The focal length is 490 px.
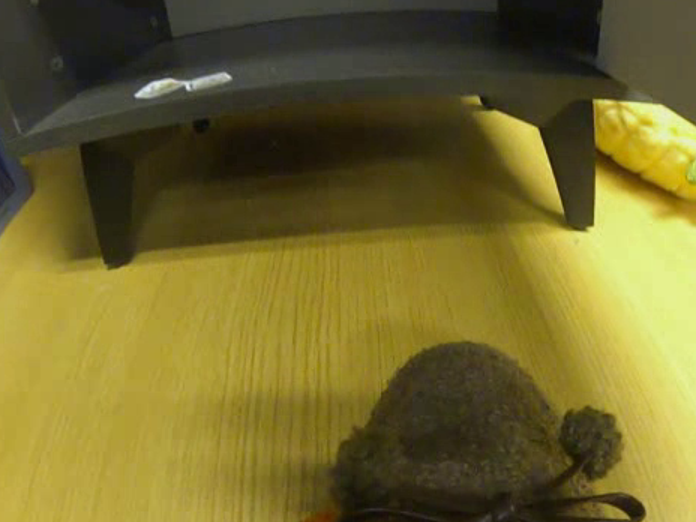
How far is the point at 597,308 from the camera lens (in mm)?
252

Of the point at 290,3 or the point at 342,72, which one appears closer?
the point at 342,72

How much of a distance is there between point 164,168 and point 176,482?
1.200 feet

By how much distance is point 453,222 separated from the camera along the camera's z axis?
1.081ft

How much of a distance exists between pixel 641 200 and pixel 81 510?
43.6 cm

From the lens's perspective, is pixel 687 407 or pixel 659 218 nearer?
pixel 687 407

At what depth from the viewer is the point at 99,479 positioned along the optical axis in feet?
0.629

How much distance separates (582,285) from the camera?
0.883ft

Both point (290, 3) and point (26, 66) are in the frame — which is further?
point (290, 3)

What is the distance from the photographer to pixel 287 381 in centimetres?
23.4

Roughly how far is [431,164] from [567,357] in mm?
233

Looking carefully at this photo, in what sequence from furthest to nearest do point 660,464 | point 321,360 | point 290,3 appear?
point 290,3, point 321,360, point 660,464

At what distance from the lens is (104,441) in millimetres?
210

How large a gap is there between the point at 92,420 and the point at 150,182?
0.290 m

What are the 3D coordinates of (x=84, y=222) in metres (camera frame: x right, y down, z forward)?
(-0.238, -0.044, 0.401)

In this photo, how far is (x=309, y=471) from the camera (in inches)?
7.56

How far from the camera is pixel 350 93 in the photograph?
25.4 centimetres

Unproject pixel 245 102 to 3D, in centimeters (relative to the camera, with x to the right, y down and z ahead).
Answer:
(-5.8, -10.2, 25.9)

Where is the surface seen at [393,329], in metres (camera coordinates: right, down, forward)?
(0.024, 0.041, 0.257)

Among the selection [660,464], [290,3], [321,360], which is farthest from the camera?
[290,3]

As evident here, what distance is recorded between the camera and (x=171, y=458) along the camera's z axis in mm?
201

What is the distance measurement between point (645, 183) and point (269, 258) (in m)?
0.314

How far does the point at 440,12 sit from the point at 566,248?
331 mm
